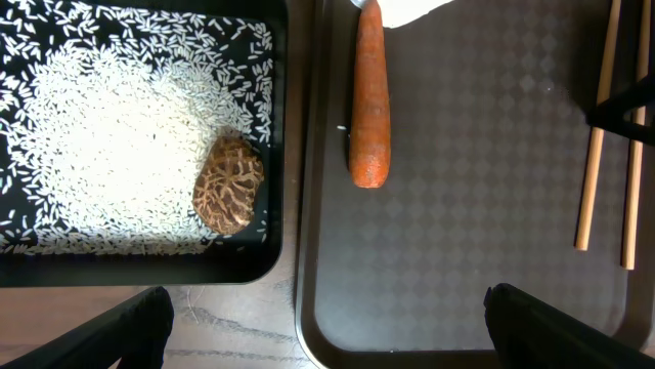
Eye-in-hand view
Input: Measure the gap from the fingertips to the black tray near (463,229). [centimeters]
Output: approximately 19.8cm
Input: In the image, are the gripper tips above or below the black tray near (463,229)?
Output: below
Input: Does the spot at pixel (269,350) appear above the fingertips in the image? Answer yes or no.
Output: no
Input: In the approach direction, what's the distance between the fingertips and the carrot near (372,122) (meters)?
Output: approximately 0.149m
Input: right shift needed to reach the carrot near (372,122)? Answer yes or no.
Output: yes
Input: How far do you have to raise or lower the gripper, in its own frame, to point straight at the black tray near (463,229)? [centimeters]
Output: down: 7.5cm
